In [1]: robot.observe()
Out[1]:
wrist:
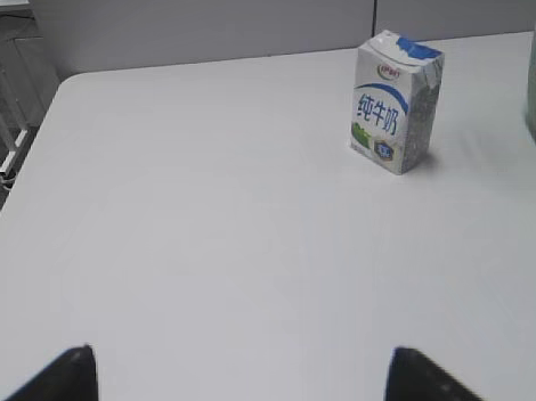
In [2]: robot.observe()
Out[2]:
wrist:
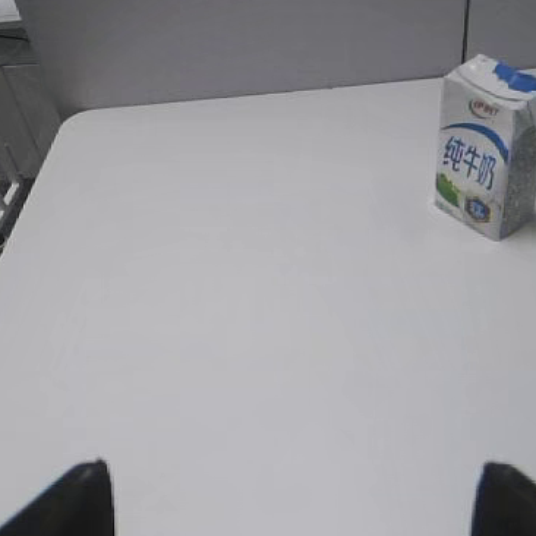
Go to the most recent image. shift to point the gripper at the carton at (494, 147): Right: 13.0 centimetres and up: 1.4 centimetres.
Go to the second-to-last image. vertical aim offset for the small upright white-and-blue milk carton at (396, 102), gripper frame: Up: 1.4 centimetres.
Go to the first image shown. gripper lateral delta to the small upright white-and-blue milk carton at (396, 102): Right: 13.0 centimetres.
